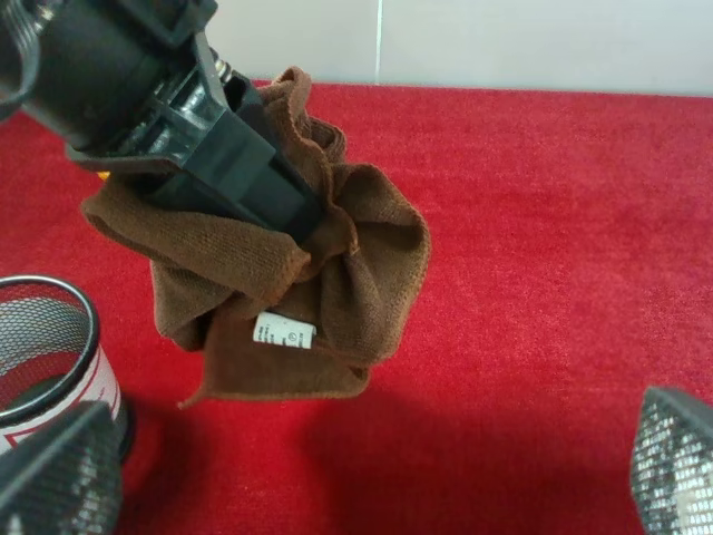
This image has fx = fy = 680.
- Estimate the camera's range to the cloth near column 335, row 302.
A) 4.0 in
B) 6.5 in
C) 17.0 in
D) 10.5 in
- D) 10.5 in
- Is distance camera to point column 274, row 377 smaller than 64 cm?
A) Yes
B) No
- A) Yes
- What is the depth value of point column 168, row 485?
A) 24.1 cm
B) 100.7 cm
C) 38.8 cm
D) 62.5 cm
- C) 38.8 cm
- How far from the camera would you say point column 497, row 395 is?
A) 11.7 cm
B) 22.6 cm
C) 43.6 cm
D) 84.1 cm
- C) 43.6 cm
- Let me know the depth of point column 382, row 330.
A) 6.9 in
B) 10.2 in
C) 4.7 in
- B) 10.2 in
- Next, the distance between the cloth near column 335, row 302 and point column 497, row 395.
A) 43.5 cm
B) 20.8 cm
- B) 20.8 cm
